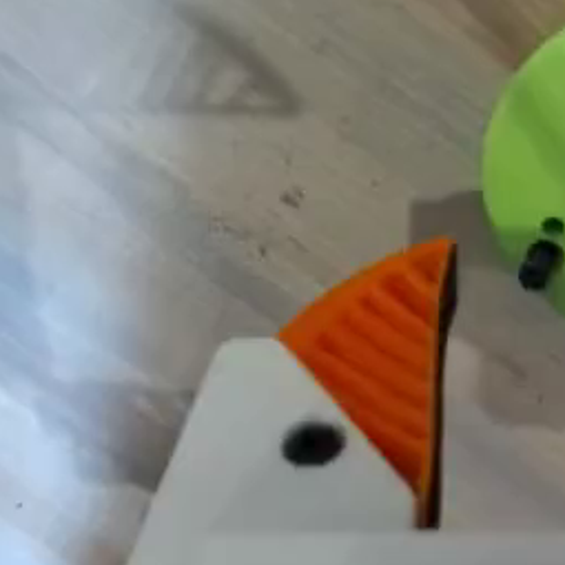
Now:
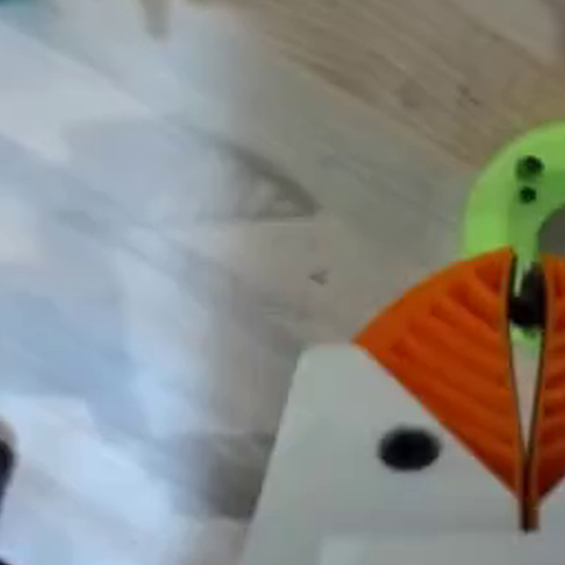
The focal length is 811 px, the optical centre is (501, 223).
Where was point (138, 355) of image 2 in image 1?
[44, 276]
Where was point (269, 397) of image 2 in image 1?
[209, 347]
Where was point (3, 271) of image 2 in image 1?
out of view
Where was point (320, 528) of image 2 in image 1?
on the gripper
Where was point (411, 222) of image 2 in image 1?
[423, 141]
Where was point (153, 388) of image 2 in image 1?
[61, 320]
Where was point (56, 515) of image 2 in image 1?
out of view
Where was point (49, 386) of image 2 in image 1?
out of view
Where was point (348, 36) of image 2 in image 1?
out of view
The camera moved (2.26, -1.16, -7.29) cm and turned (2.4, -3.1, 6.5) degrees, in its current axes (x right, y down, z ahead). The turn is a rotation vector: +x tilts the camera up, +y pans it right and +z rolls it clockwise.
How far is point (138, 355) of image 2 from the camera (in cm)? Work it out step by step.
Match in image 1: (44, 276)
Lens distortion: small
Corrected for the turn = (44, 276) rotated by (-2.4, 3.1, -6.5) degrees = (109, 356)
Disparity in x = 109 − 138 = -29 px
Pixels from centre = 109 − 501 = -392 px
Depth = (focal length × move right − pixels from centre × move ahead) / disparity = (811 × 2.26 − (-392) × (-7.29)) / (-29) = (1832.86 − 2857.68) / (-29) = -1024.82 / (-29) = 35.3 cm
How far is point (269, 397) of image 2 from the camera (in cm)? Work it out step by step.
Match in image 1: (209, 347)
Lens distortion: small
Corrected for the turn = (209, 347) rotated by (-2.4, 3.1, -6.5) degrees = (273, 409)
Disparity in y = 409 − 397 = 12 px
Pixels from centre = 409 − 223 = 186 px
Depth = (focal length × move down − pixels from centre × move ahead) / disparity = (811 × (-1.16) − 186 × (-7.29)) / 12 = (-940.76 − (-1355.94)) / 12 = 415.18 / 12 = 34.6 cm
